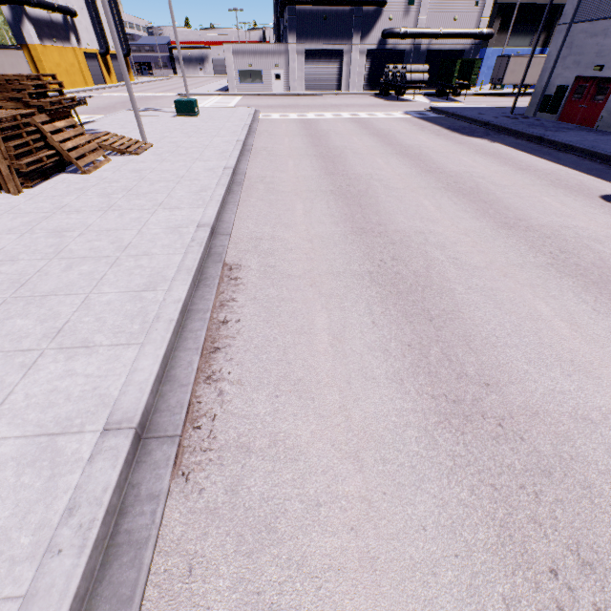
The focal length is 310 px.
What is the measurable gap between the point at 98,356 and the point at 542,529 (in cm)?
508

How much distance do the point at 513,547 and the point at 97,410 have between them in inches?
165

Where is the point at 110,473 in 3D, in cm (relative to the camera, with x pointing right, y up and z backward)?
(-178, -153, -279)

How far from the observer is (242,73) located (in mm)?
39500

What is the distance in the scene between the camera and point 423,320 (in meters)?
4.89

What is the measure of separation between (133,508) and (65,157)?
1171 cm

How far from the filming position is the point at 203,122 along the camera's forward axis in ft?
64.3

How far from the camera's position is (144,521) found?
268cm

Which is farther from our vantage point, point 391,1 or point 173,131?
point 391,1

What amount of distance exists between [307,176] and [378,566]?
436 inches

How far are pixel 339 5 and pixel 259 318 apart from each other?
154ft

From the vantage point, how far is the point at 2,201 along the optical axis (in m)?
8.34

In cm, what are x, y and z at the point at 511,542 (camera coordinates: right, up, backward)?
(176, -203, -262)

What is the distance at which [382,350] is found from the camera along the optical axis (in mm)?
4371

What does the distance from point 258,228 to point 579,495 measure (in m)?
7.09

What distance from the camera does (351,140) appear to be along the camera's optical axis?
53.5 ft

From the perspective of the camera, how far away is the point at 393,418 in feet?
11.6

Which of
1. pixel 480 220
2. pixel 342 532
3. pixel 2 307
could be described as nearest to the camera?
pixel 342 532

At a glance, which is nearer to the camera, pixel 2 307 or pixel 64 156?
pixel 2 307

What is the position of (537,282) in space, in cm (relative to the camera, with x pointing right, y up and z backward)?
(435, 44, -575)

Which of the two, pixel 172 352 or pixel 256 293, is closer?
pixel 172 352

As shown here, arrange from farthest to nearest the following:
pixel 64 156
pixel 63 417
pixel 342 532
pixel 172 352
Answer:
pixel 64 156 > pixel 172 352 > pixel 63 417 > pixel 342 532

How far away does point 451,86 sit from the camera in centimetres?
3406
